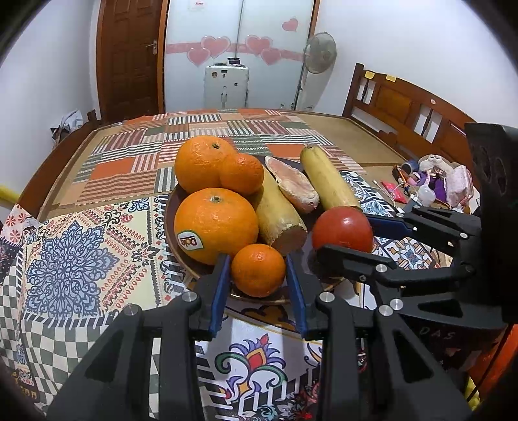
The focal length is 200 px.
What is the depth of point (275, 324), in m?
0.128
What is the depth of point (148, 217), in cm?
19.1
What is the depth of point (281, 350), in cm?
11.2
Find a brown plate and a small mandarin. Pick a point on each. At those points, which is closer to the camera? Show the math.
Brown plate: at (181, 259), depth ≈ 13.3 cm
Small mandarin: at (258, 270), depth ≈ 10.7 cm
Compare the depths: 10.7 < 13.3
Closer to the camera: small mandarin
